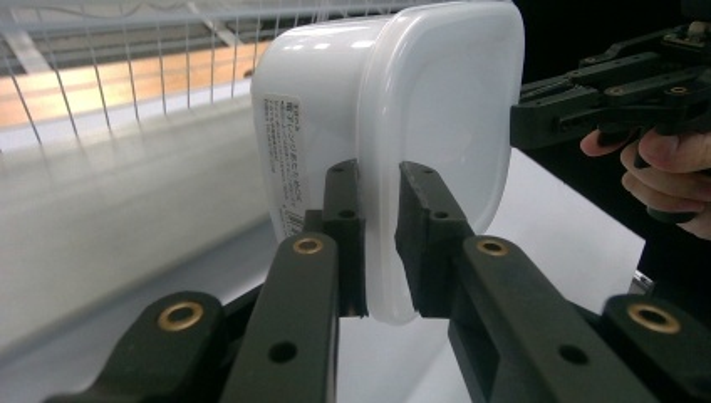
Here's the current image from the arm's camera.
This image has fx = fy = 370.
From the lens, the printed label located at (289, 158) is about 161 mm away.
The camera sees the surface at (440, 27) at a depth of 126 mm.
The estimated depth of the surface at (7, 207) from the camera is 251 mm.
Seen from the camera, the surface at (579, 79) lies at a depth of 192 mm.
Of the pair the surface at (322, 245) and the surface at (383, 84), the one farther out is the surface at (383, 84).
